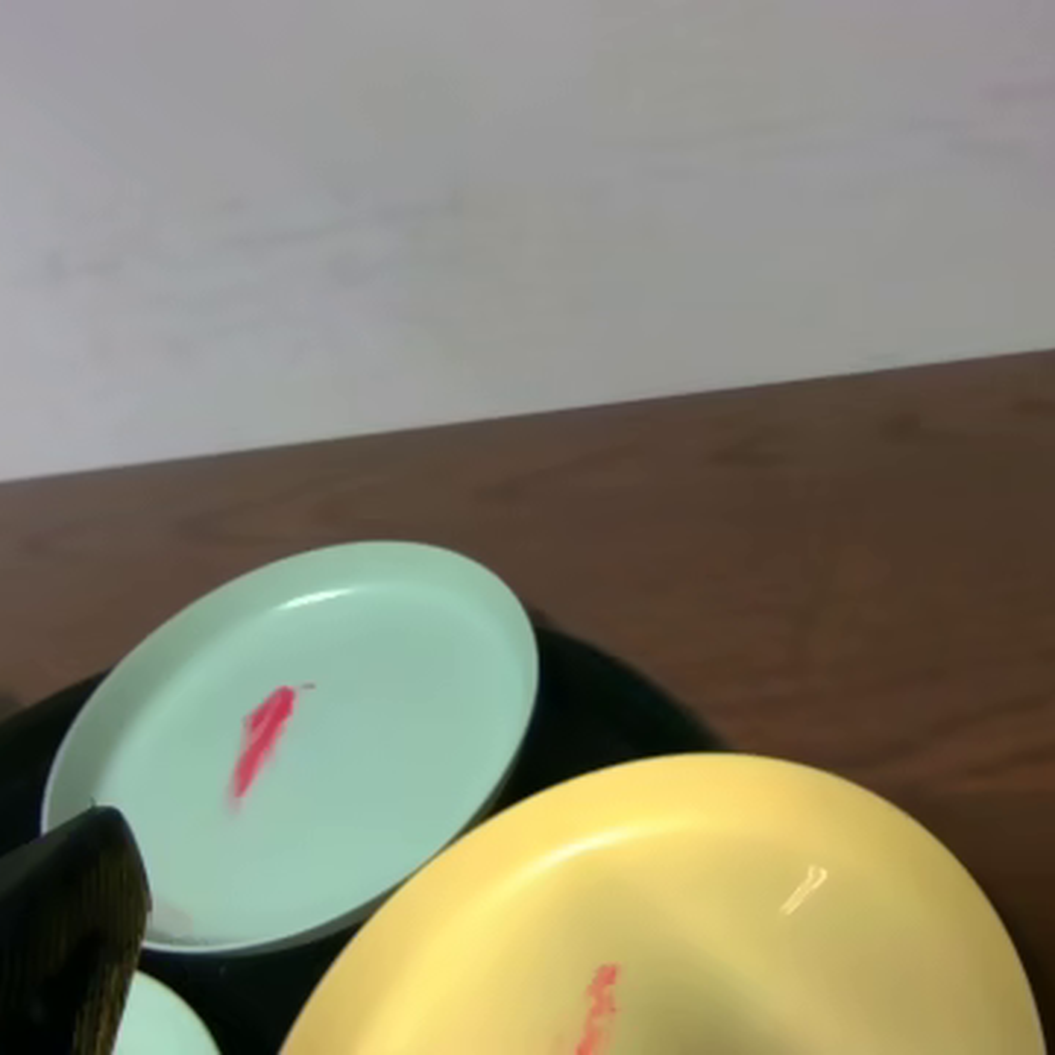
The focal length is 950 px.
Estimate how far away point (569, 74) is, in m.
0.507
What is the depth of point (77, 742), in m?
0.358
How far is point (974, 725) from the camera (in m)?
0.336
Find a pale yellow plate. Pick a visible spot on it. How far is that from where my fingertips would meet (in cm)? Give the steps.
Where the fingertips would meet: pixel (581, 873), depth ≈ 9.5 cm
Pale yellow plate: pixel (704, 904), depth ≈ 26.4 cm
Forward = object depth - fingertip depth = 26.4 - 9.5 = 16.9 cm
Right of the fingertips ≈ 3.4 cm
Down from the fingertips ≈ 7.1 cm
Distance = √(forward² + right² + down²) = √(16.9² + 3.4² + 7.1²) = 18.6 cm
